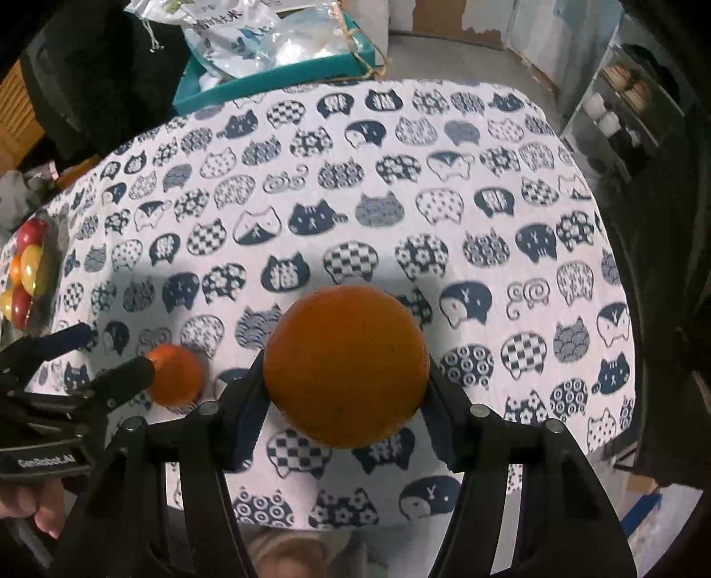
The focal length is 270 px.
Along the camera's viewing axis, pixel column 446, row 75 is 0.84 metres out.
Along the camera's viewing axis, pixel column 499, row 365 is 0.17 metres out.
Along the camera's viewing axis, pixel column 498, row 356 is 0.17 metres out.
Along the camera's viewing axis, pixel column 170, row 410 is 0.17 metres out.
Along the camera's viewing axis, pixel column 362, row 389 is 0.08 metres out.
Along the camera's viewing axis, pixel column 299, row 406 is 0.08 metres out.
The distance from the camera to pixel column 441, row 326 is 0.18 metres.
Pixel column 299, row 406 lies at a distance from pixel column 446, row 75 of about 1.28 metres.
